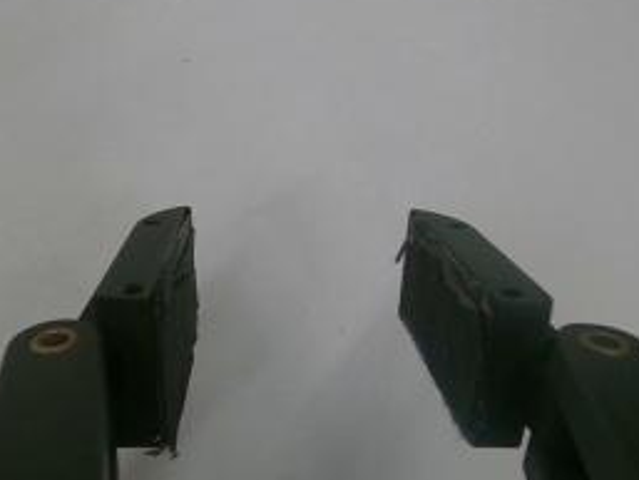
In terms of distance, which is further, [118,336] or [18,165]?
[18,165]

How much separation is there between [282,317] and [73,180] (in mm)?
63

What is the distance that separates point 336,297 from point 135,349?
7.3 cm

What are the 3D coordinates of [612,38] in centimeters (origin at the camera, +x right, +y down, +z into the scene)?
(10.1, -7.0, 20.1)

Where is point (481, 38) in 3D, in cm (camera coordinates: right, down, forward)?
(5.2, -6.5, 18.4)

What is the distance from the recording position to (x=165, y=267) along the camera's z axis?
0.085 meters

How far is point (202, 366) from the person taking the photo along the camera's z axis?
126 mm

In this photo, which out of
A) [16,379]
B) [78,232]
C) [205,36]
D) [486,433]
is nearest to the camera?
[16,379]

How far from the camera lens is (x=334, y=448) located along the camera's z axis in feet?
0.421

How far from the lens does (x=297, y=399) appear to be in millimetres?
130

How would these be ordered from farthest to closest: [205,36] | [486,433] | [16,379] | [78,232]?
[205,36], [78,232], [486,433], [16,379]

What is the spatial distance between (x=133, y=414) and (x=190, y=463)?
4.8 cm

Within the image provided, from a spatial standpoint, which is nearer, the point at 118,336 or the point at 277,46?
the point at 118,336

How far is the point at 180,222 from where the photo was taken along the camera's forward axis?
99mm

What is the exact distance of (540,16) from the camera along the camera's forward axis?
0.195 metres

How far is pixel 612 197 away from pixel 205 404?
0.140 m

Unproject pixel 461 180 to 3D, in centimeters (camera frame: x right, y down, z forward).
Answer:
(4.1, -1.7, 16.4)

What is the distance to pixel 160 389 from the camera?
0.077 m

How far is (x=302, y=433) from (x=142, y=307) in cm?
6.8

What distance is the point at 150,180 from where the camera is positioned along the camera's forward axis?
0.137 meters

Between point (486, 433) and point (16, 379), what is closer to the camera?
point (16, 379)

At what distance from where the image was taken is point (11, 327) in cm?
11.6

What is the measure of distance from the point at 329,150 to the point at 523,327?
0.088 m
